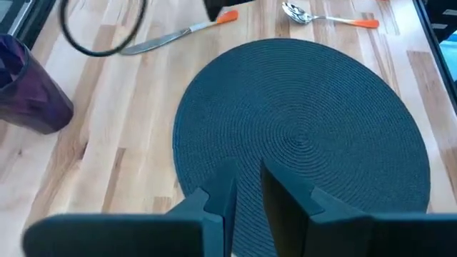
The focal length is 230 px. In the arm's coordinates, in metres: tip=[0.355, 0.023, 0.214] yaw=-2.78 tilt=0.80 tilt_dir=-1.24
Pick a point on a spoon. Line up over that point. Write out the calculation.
Spoon: at (295, 13)
Spot straight below the gripper: (234, 215)
Offset right in the picture ≈ 0.125 m
Offset up in the picture ≈ 0.374 m
Picture right, in the arm's axes = (cos(yaw), sin(yaw)) = (cos(-2.78), sin(-2.78)) = (-0.935, -0.354)
Picture up, in the arm's axes = (-sin(yaw), cos(yaw)) = (0.354, -0.935)
Move = offset right × picture right + offset up × picture up = 0.125 × (-0.935, -0.354) + 0.374 × (0.354, -0.935) = (0.016, -0.394) m
Goal = tip + move = (0.355, 0.023) + (0.016, -0.394) = (0.371, -0.371) m
Distance to move = √(0.016² + (-0.394)²) = 0.394 m
Already lined up (within 0.02 m)? 0.394 ≥ 0.02, so no
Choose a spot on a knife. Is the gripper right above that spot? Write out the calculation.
Knife: at (153, 43)
Spot straight below the gripper: (234, 215)
Offset right in the picture ≈ -0.141 m
Offset up in the picture ≈ 0.288 m
Picture right, in the arm's axes = (cos(yaw), sin(yaw)) = (cos(-2.78), sin(-2.78)) = (-0.935, -0.354)
Picture up, in the arm's axes = (-sin(yaw), cos(yaw)) = (0.354, -0.935)
Move = offset right × picture right + offset up × picture up = -0.141 × (-0.935, -0.354) + 0.288 × (0.354, -0.935) = (0.234, -0.219) m
Goal = tip + move = (0.355, 0.023) + (0.234, -0.219) = (0.589, -0.196) m
Distance to move = √(0.234² + (-0.219)²) = 0.320 m
Lined up (within 0.02 m)? 0.320 ≥ 0.02, so no
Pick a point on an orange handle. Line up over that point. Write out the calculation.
Orange handle: at (229, 16)
Spot straight below the gripper: (234, 215)
Offset right in the picture ≈ -0.006 m
Offset up in the picture ≈ 0.358 m
Picture right, in the arm's axes = (cos(yaw), sin(yaw)) = (cos(-2.78), sin(-2.78)) = (-0.935, -0.354)
Picture up, in the arm's axes = (-sin(yaw), cos(yaw)) = (0.354, -0.935)
Move = offset right × picture right + offset up × picture up = -0.006 × (-0.935, -0.354) + 0.358 × (0.354, -0.935) = (0.132, -0.333) m
Goal = tip + move = (0.355, 0.023) + (0.132, -0.333) = (0.487, -0.310) m
Distance to move = √(0.132² + (-0.333)²) = 0.358 m
Already lined up (within 0.02 m)? 0.358 ≥ 0.02, so no
